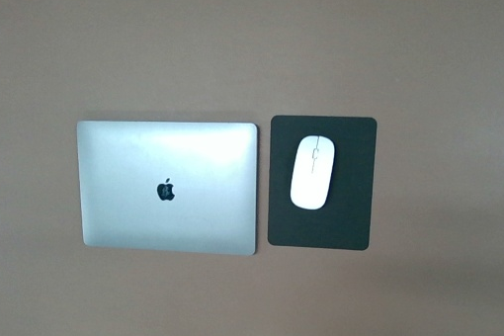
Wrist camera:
Quick check: width of the mouse (centimeters)? Just the number.
5.7

Does a 30 centimetres opening suffice to grasp the laptop across its width?
yes

Actual length of the laptop, please. Give it in centimeters. Just the number.
30.4

